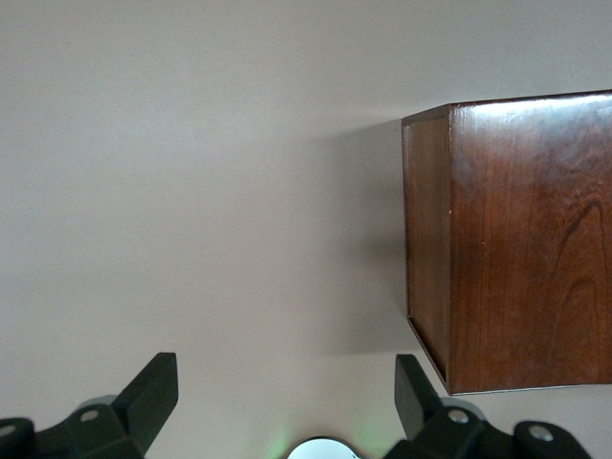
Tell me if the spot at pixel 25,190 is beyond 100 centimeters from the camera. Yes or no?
no
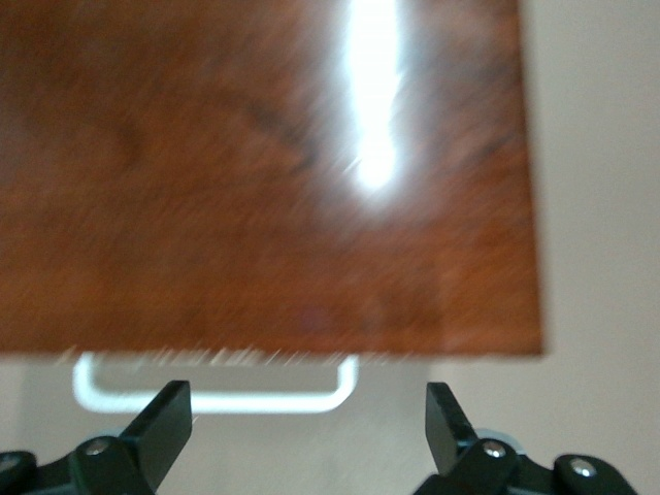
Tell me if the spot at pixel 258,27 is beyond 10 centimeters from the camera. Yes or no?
yes
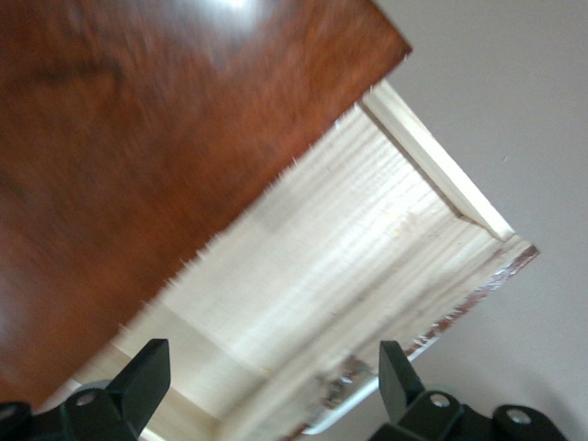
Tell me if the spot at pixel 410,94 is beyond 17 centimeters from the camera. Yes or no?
yes
